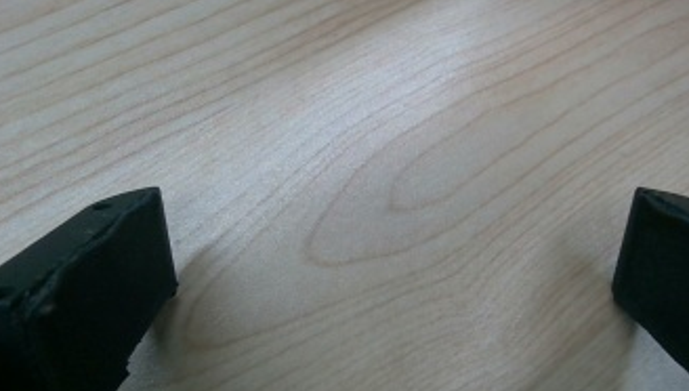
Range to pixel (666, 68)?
11.9 cm.
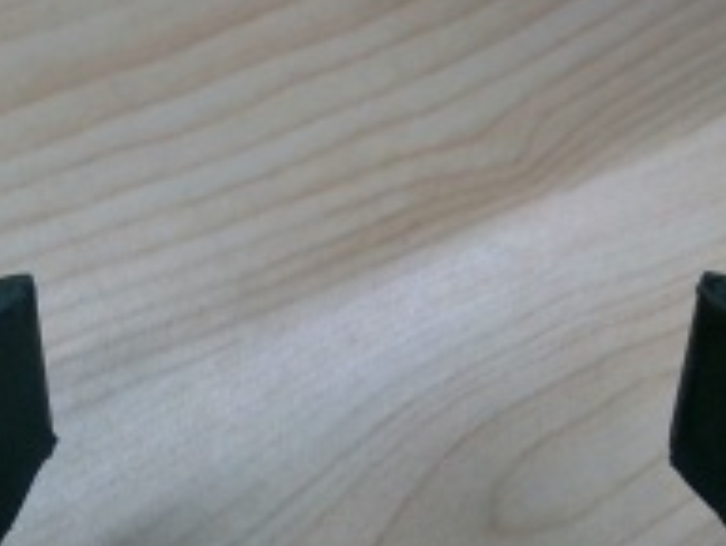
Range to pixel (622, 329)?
14.0 cm.
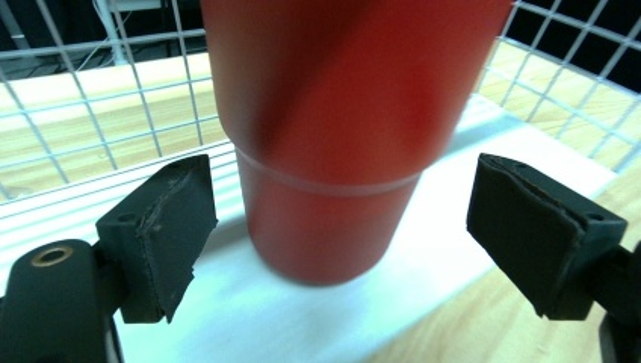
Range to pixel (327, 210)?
10.7 cm.
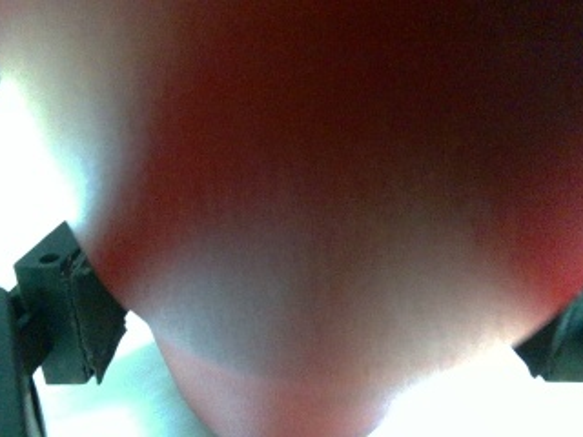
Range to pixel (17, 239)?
17.5 cm.
